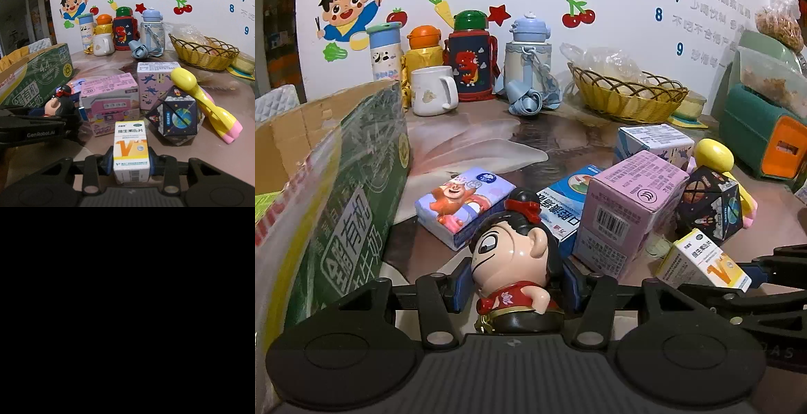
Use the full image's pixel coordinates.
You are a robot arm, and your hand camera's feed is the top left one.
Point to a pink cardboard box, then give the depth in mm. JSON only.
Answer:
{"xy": [110, 101], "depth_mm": 163}

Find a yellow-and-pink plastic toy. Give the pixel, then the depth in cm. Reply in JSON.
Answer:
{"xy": [205, 101], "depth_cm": 15.5}

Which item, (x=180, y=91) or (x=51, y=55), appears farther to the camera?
(x=51, y=55)

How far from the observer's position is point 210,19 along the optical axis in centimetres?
40.8

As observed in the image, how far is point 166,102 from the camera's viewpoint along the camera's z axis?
0.145 m

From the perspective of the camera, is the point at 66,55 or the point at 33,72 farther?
the point at 66,55

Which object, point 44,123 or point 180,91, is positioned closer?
point 44,123

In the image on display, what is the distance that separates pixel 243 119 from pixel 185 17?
478 mm

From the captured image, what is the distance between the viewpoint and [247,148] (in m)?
0.141

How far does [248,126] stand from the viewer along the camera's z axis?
0.572 feet

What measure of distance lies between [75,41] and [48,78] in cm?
57.0

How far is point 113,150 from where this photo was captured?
0.118 meters

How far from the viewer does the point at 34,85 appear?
9.57 inches

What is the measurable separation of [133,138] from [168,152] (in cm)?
6.5

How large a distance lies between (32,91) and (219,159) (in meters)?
0.356

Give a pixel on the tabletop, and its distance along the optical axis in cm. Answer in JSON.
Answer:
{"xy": [232, 154], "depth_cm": 14.0}

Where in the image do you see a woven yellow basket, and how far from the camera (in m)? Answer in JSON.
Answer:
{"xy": [203, 52], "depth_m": 0.316}

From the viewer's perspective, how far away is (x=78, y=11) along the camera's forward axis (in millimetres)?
597

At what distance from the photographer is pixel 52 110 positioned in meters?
0.178

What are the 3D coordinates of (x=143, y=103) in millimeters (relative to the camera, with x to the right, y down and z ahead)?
(26, -1, 221)

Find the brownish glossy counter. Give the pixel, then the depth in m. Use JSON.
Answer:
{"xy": [214, 154], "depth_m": 0.147}

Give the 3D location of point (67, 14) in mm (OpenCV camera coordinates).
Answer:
(-364, -543, 630)

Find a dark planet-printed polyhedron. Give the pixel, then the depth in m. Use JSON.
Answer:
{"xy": [176, 117], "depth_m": 0.144}
